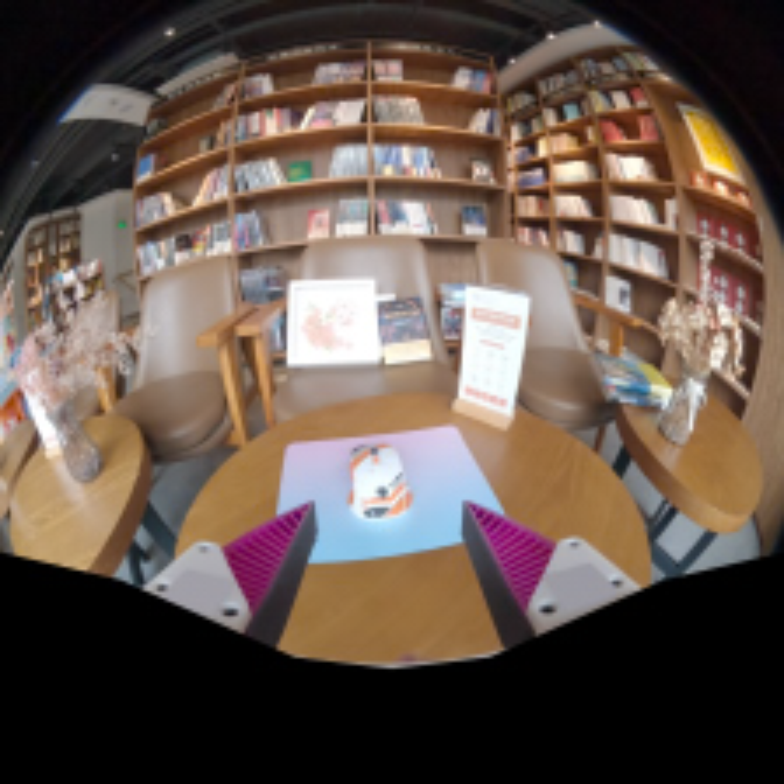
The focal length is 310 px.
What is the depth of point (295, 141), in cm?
135.0
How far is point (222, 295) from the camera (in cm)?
93.0
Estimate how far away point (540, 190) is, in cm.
249.7
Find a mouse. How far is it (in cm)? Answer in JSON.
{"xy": [379, 488], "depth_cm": 31.7}
